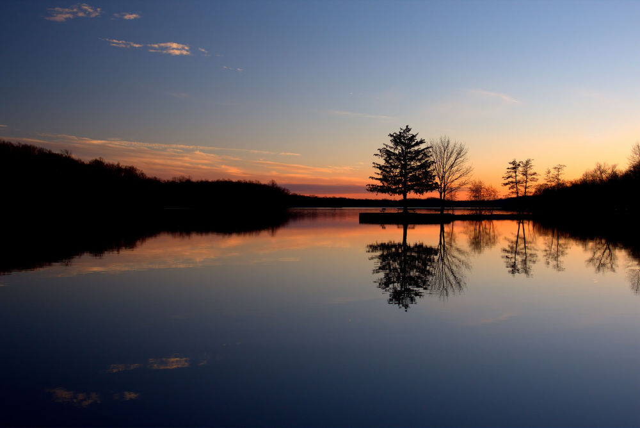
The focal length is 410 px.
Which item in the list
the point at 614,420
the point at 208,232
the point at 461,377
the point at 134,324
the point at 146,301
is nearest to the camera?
the point at 614,420

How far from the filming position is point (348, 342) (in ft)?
25.0

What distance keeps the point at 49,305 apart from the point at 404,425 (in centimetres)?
947

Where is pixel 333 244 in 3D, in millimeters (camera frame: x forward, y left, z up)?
(24625, -783, -1815)

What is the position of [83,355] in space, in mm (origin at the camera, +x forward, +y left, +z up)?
(7012, 4020, -2399)

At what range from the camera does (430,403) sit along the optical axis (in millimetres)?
5352

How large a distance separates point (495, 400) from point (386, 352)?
79.3 inches

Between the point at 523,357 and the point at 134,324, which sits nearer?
the point at 523,357

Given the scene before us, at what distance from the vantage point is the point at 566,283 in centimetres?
1334

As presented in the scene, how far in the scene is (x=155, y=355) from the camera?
23.0 ft

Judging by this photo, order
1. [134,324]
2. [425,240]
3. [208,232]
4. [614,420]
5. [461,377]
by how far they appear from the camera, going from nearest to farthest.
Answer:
[614,420]
[461,377]
[134,324]
[425,240]
[208,232]

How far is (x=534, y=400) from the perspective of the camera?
5.48 metres

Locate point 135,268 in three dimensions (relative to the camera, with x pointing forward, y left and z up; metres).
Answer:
(15.95, 7.14, -2.09)

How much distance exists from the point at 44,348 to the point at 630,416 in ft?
29.4

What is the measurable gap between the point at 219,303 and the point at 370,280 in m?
5.06

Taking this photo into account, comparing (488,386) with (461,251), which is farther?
(461,251)

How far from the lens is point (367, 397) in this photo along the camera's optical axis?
5.51 meters

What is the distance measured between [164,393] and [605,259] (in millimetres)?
20219

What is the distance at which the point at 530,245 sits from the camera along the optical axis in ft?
82.6

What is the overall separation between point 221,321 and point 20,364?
3.56 m

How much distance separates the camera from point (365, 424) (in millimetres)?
4883

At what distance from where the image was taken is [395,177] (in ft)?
175

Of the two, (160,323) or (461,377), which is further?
(160,323)
